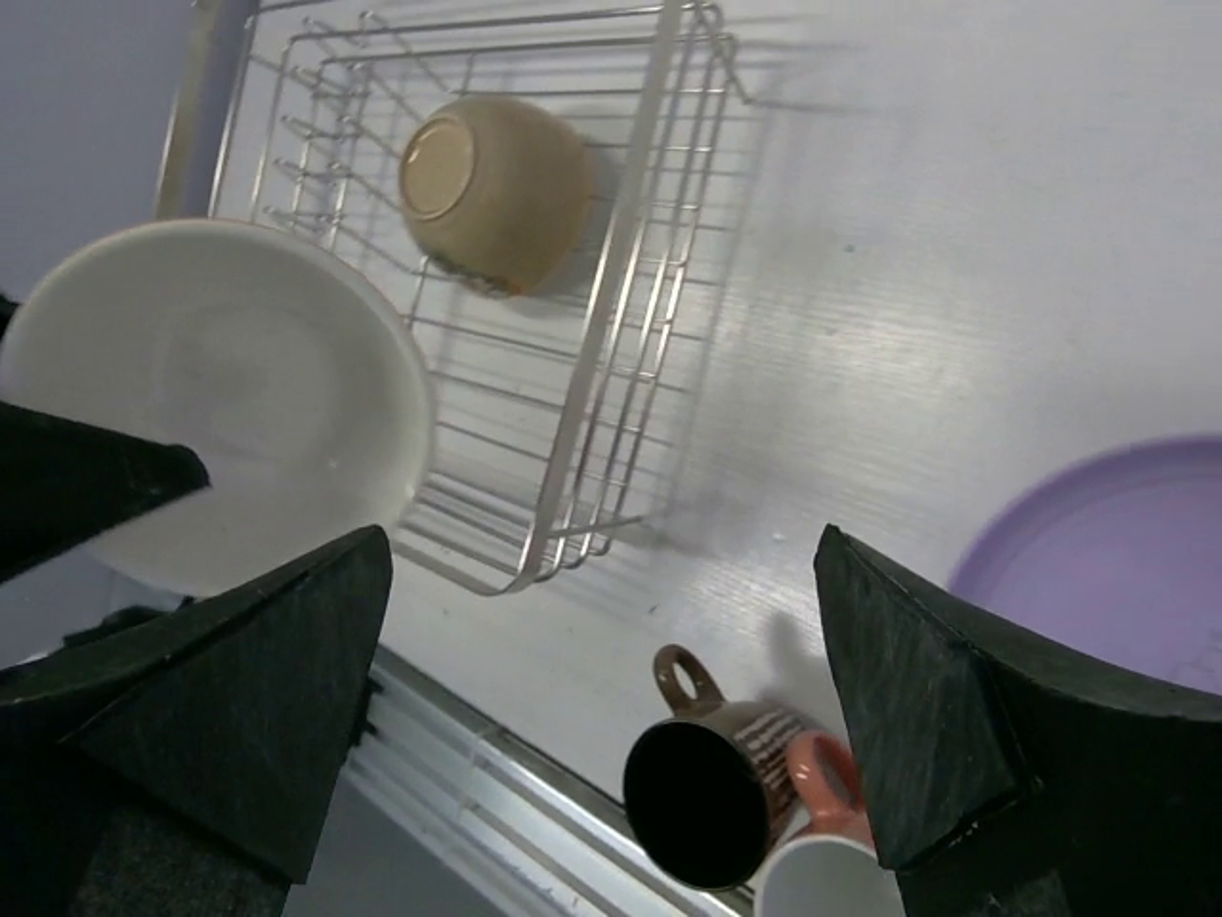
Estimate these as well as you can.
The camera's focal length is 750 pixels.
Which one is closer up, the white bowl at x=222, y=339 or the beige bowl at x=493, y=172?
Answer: the white bowl
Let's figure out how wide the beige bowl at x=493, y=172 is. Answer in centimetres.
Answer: 10.5 centimetres
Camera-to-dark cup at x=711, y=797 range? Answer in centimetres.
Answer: 33.0 centimetres
